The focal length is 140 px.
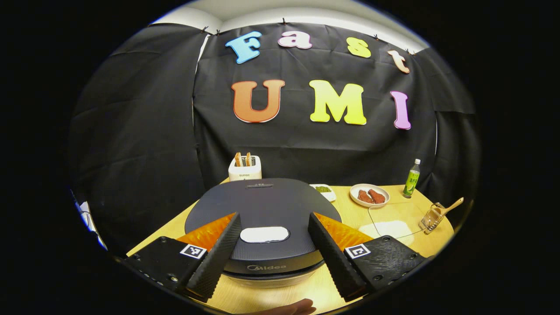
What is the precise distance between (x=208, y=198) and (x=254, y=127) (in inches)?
24.42

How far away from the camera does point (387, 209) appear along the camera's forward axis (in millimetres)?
406

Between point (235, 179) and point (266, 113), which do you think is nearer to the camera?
point (235, 179)

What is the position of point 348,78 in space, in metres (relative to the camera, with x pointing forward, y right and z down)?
(0.640, 0.428, -0.567)

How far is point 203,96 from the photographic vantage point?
70.1 centimetres

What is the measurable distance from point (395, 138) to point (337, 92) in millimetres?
512

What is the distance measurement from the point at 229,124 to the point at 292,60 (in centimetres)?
59.5

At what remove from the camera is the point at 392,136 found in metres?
0.660

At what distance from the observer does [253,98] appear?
72.7 centimetres

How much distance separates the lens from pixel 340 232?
9.7 cm

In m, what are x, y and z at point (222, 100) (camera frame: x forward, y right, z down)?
(0.723, -0.340, -0.399)

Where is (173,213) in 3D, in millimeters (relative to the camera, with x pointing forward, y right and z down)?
(618, -656, 381)

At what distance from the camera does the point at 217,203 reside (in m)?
0.196

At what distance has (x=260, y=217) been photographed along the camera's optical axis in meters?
0.165

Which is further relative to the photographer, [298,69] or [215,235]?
[298,69]

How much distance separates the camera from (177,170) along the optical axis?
2.183 feet

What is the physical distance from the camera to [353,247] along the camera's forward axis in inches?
2.56

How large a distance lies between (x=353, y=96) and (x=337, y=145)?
36.1 centimetres

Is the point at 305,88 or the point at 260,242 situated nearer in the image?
the point at 260,242

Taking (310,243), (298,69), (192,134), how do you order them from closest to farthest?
(310,243), (298,69), (192,134)

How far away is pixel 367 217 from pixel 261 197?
424 millimetres

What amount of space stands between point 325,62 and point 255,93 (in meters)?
0.497

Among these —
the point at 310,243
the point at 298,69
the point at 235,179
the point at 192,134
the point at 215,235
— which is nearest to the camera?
the point at 215,235
